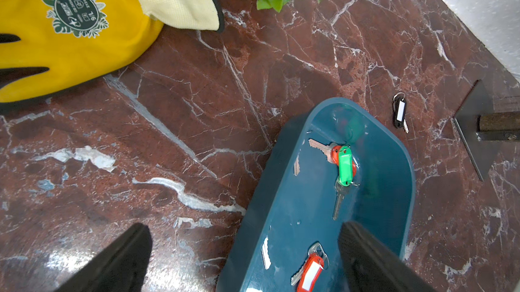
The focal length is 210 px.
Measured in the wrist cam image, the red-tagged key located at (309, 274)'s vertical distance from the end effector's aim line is 171 mm down.
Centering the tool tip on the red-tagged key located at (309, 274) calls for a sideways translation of 75 mm to the right.
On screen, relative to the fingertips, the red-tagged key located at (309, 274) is lower.
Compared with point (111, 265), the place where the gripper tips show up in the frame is higher.
